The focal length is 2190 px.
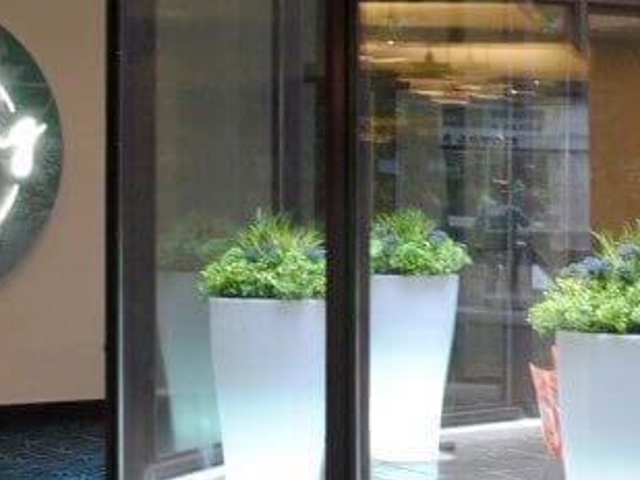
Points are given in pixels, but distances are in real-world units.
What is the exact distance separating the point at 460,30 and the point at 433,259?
0.67 meters

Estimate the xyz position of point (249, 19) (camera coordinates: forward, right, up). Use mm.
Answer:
(7320, -223, 720)

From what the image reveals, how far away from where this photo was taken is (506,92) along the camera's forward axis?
6.31m

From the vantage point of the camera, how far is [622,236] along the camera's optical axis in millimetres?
5944

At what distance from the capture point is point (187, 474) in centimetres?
762

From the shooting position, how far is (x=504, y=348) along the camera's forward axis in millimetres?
6342

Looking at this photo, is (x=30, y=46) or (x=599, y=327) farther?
(x=30, y=46)

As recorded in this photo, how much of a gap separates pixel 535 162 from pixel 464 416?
2.60 feet

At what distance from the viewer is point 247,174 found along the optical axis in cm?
734

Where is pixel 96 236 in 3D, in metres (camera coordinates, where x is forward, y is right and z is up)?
(13.54, -1.32, 0.01)

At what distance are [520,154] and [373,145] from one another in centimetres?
53

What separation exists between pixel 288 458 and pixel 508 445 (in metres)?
1.08

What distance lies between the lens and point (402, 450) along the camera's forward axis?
6.54 meters

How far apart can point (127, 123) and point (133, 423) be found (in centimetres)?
107

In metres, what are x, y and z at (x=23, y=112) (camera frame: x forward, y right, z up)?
(13.27, -1.70, 0.74)

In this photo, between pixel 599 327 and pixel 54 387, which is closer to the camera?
pixel 599 327

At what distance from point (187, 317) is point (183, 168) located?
0.52 m

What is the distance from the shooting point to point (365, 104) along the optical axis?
21.6 feet

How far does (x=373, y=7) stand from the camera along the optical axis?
658cm

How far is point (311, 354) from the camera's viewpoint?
7229 millimetres
